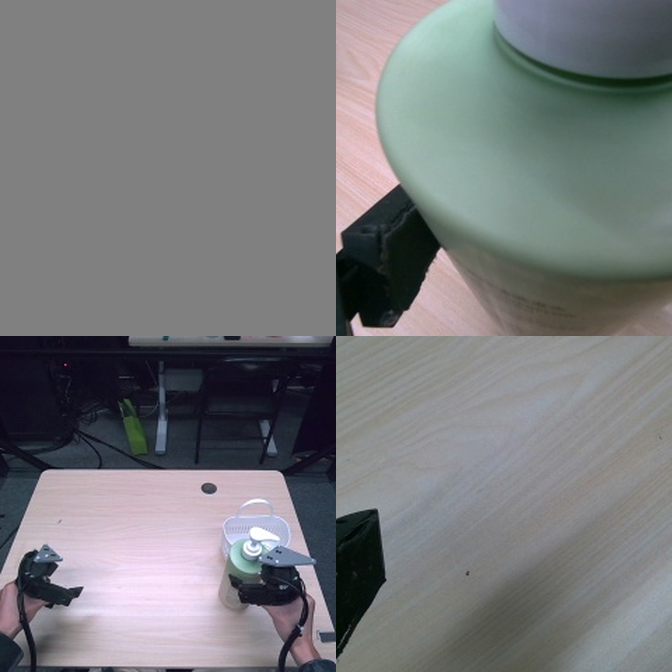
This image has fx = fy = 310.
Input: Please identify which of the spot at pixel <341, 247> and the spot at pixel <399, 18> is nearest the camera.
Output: spot at pixel <341, 247>
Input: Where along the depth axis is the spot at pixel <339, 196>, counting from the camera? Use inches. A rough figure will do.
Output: 10
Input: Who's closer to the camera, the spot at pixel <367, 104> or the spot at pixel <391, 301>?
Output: spot at pixel <391, 301>
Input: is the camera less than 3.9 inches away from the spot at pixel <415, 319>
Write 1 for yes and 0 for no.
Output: 0
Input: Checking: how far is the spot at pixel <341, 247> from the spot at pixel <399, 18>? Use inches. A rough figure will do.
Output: 13
